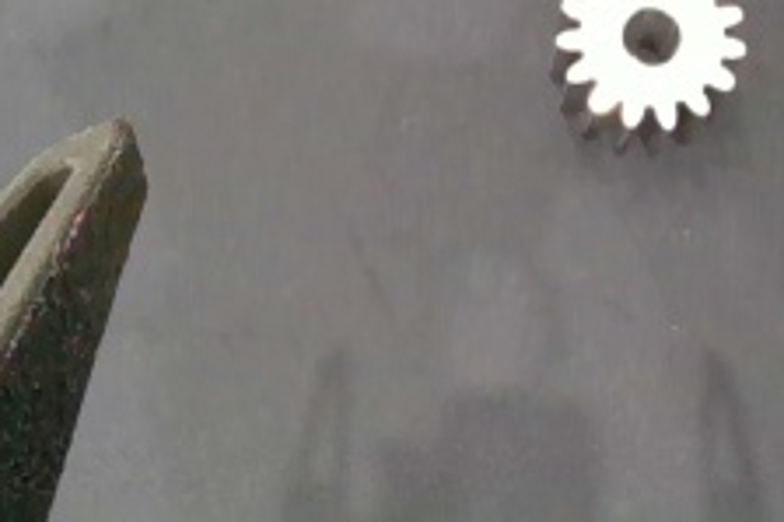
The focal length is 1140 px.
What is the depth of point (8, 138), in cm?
32.8
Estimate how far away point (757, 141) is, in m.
0.332
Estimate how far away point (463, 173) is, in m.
0.329
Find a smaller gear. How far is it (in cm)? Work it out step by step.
Location: (645, 47)
Edge pixels: (562, 58), (732, 37)
Apparent span = √((732 − 562)² + (58 − 37)²) = 171 px
Actual span ≈ 4.6 cm
Distance = focal length × actual span / apparent span = 1140 × 4.6 / 171 = 30.7 cm
